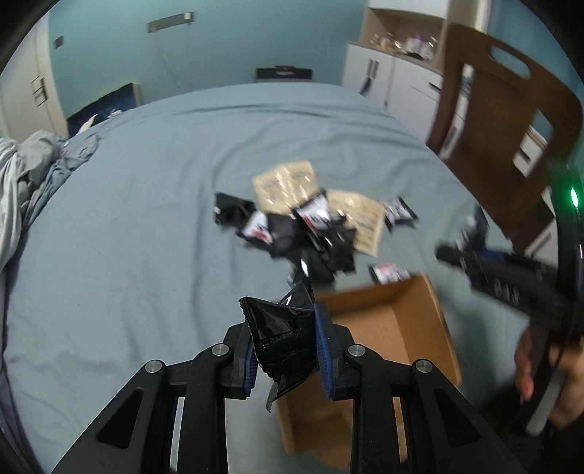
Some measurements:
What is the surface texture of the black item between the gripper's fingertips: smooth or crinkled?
Crinkled and shiny

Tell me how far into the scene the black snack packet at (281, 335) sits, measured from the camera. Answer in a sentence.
Along the camera's viewing axis, the black snack packet at (281, 335) is 10.5 centimeters out.

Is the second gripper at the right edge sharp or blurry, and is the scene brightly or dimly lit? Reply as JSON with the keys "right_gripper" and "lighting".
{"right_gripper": "blurry", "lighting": "bright"}

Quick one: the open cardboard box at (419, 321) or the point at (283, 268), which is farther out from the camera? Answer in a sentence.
Comparing how far the point at (283, 268) and the open cardboard box at (419, 321) are from the camera, the farther is the point at (283, 268).

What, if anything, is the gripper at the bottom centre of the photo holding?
It is holding a shiny, crumpled black packet.

